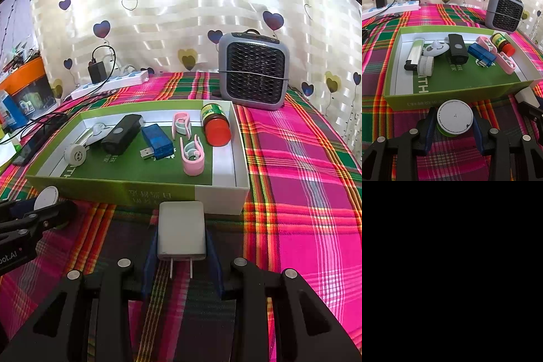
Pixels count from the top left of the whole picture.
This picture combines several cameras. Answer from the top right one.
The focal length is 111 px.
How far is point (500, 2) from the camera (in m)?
0.225
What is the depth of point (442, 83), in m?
0.152
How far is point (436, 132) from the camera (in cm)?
11.3
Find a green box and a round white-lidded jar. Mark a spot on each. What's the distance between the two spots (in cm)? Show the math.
Green box: pixel (434, 101), depth ≈ 11.4 cm
Round white-lidded jar: pixel (455, 117), depth ≈ 9.7 cm
Gap in the image plane ≈ 2.4 cm
Depth gap = 11.4 - 9.7 = 1.7 cm
Straight-line distance = sqrt(gap in the image plane^2 + depth gap^2) = sqrt(2.4^2 + 1.7^2) = 2.9 cm
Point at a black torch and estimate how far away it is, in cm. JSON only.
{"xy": [457, 48], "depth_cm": 17.1}
